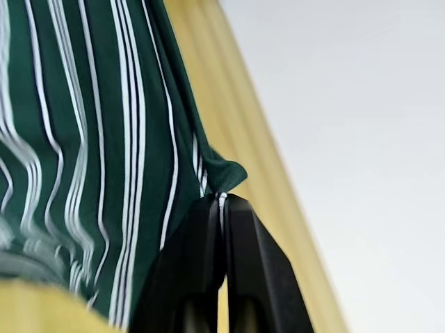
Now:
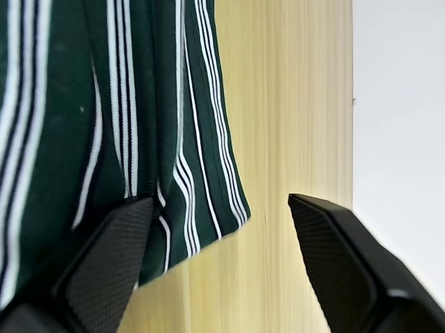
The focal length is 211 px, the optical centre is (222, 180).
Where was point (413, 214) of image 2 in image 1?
[314, 216]
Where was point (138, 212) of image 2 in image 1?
on the gripper
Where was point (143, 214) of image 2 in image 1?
on the gripper
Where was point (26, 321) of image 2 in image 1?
on the gripper
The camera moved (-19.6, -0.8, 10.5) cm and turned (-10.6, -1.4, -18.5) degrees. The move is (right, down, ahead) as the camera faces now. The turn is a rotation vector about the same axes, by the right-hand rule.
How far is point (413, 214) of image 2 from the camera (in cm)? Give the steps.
Match in image 1: (314, 216)
Lens distortion: small
With the camera's turn undone = (314, 216) rotated by (10.6, 1.4, 18.5) degrees = (308, 205)
Shift in x = 308 - 413 = -105 px
Pixels from centre = 308 - 222 = 86 px
Depth = (focal length * move right - pixels from centre * move ahead) / shift = (211 * (-19.6) - 86 * 10.5) / (-105) = (-4135.6 - 903) / (-105) = -5038.6 / (-105) = 48.0 cm
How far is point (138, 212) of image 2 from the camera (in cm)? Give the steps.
Match in image 1: it moves with the camera, so can't triangulate
Estimated depth ≈ 8.2 cm
